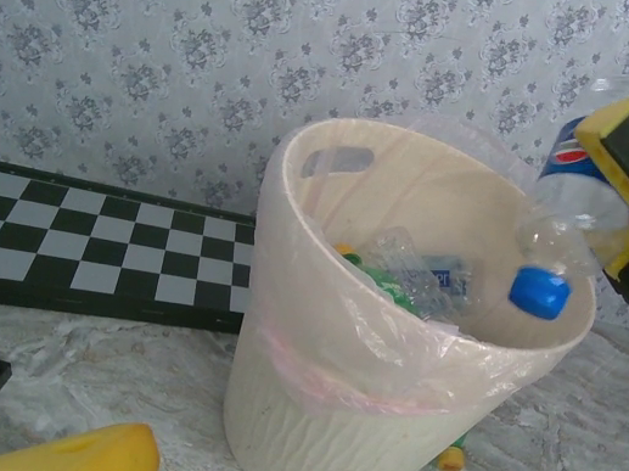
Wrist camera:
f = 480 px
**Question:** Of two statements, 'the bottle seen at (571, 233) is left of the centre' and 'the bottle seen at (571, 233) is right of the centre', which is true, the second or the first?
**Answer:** the second

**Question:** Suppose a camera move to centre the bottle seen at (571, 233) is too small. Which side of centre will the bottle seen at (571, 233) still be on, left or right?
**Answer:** right

